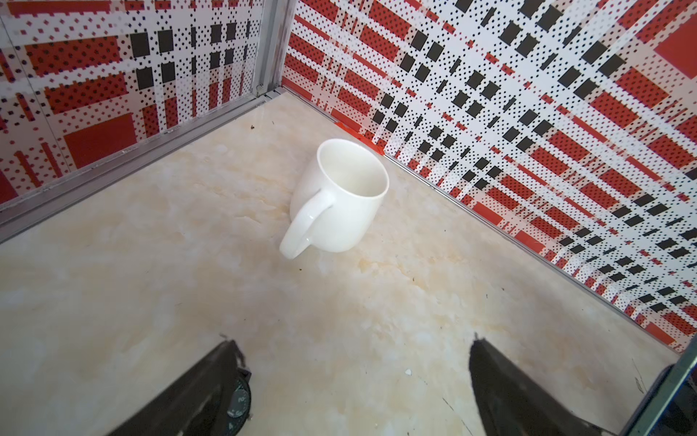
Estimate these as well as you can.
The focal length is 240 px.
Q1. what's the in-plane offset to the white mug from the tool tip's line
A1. left by 1.0 cm and up by 0.7 cm

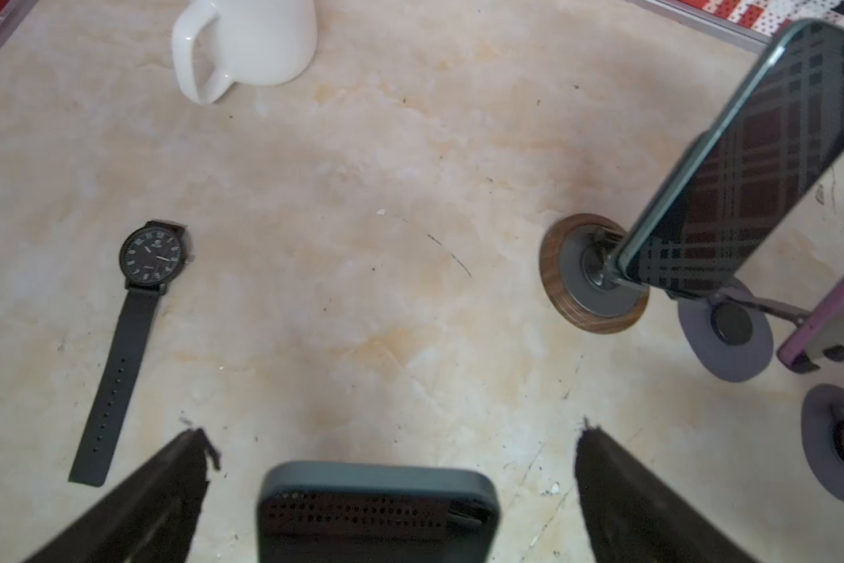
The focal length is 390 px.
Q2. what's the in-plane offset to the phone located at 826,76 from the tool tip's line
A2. right by 21.0 cm and up by 6.7 cm

